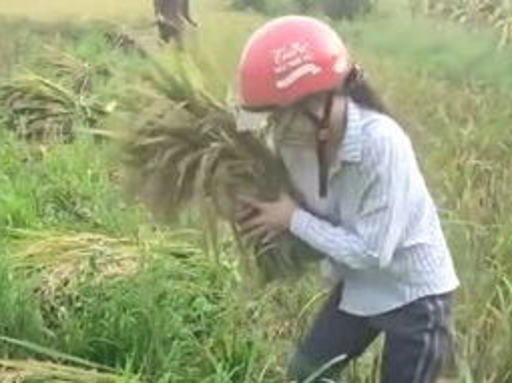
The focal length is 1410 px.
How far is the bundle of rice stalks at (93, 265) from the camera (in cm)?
275.8
